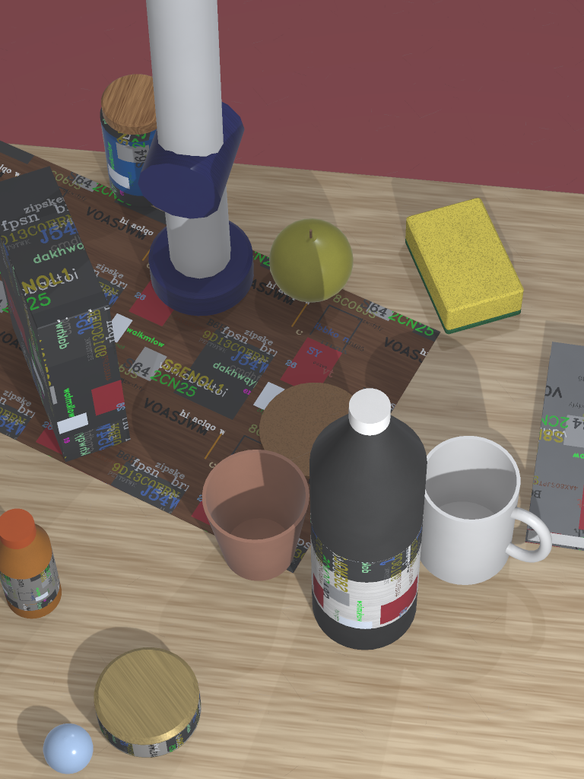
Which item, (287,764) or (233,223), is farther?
(233,223)

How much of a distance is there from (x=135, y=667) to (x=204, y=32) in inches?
20.08

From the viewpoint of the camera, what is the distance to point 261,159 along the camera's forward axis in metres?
2.812

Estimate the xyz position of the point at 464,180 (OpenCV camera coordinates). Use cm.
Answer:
(23.1, -28.0, 278.7)

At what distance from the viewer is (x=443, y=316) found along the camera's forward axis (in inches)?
74.07

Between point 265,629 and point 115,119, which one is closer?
point 265,629

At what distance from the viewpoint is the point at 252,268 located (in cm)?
190.6

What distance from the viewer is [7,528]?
165.5 centimetres

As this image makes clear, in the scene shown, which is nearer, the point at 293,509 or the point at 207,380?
the point at 293,509

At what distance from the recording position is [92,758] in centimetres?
167.7

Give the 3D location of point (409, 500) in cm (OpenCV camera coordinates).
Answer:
(8.7, 8.2, 153.7)

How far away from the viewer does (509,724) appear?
168.7 cm

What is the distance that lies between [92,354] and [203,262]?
0.200 m

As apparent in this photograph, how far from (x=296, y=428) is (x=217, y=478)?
0.139 meters

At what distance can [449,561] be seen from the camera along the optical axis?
1725 mm

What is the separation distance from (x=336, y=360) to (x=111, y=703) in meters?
0.396

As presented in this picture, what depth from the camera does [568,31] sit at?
9.601ft
